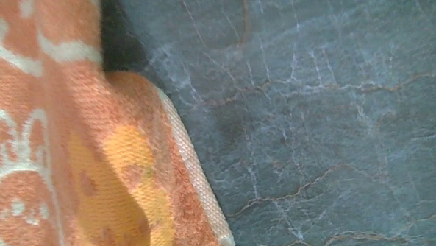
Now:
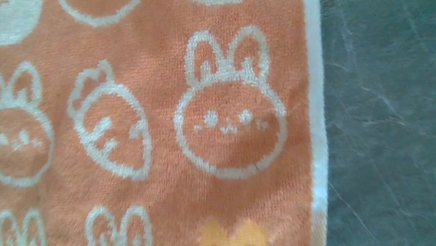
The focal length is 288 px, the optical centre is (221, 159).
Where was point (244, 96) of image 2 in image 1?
out of view
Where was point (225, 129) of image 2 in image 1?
out of view
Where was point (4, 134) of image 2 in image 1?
out of view
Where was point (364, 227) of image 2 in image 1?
[418, 7]
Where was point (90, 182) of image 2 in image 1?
out of view
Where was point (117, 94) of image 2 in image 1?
out of view
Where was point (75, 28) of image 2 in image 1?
out of view
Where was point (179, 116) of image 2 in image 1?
out of view
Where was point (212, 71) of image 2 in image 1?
out of view
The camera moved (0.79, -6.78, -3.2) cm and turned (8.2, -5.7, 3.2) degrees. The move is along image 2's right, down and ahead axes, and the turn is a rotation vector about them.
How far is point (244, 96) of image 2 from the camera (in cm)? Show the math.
Match in image 1: out of view, so can't triangulate
Depth ≈ 13.0 cm
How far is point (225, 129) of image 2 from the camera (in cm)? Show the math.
Match in image 1: out of view, so can't triangulate
Depth ≈ 13.3 cm
